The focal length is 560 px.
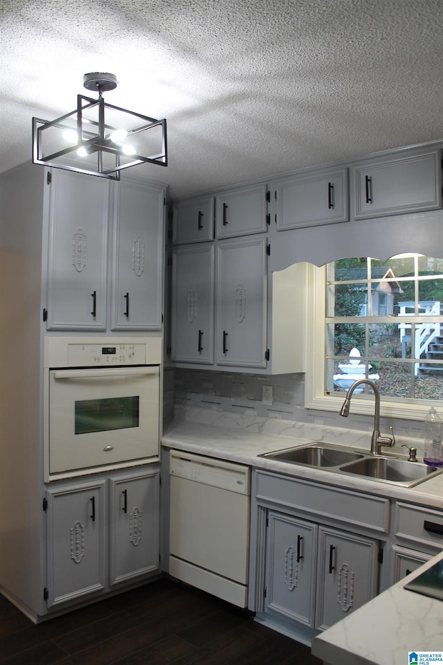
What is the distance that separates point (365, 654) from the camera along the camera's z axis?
3.37 ft

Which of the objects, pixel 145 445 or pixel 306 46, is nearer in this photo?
pixel 306 46

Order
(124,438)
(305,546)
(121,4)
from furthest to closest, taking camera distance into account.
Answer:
(124,438)
(305,546)
(121,4)

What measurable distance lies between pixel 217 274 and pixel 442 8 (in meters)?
2.19

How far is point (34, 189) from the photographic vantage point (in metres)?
3.01

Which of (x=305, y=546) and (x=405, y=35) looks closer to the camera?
(x=405, y=35)

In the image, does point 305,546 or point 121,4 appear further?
point 305,546

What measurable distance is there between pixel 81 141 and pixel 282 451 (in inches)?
76.8

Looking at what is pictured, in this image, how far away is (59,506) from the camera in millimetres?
3000

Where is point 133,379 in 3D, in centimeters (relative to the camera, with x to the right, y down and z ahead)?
(-53, 29, 334)

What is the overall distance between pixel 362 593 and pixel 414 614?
57.7 inches

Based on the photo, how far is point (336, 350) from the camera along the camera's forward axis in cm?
346

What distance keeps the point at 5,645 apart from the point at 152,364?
164 cm

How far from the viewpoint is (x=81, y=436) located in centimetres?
310

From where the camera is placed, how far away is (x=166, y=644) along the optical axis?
2756 mm

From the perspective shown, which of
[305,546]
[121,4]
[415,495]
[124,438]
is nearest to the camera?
[121,4]

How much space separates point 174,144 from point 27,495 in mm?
2034

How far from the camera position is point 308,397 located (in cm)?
346

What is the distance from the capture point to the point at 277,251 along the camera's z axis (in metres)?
3.28

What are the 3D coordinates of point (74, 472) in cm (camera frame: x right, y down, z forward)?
(-81, 77, 306)

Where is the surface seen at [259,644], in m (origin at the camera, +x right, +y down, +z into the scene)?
(0.19, 1.55, 2.75)

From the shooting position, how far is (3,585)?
3.25m

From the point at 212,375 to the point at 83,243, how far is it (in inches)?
55.3
